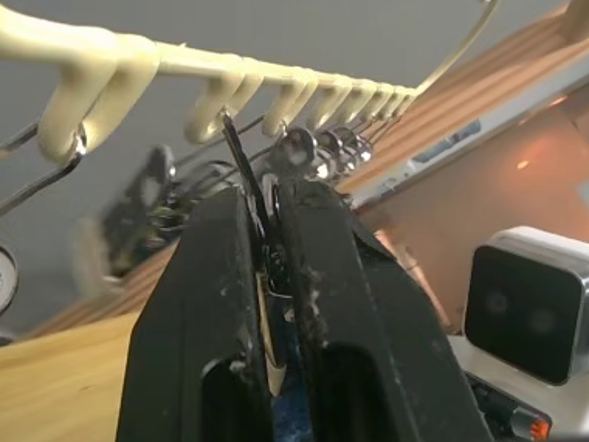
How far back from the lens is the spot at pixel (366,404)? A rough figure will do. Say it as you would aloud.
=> six centimetres
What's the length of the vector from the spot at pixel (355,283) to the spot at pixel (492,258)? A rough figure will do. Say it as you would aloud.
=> fourteen centimetres
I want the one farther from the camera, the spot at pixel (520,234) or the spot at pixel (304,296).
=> the spot at pixel (520,234)
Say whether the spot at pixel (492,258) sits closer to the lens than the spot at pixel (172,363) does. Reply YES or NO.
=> NO
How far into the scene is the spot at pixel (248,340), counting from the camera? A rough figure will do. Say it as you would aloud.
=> seven centimetres
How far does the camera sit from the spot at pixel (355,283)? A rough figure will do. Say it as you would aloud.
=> seven centimetres
